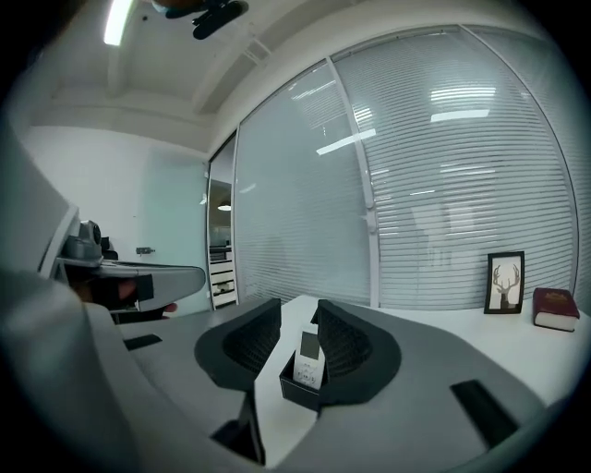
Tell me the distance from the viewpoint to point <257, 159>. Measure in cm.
About 97.3 cm from the camera.
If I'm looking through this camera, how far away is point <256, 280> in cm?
It's roughly 97.3 cm from the lens.
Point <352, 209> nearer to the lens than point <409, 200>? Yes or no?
no
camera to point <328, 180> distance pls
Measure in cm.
62.7 cm.
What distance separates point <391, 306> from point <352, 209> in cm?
Estimated: 43.3 cm.
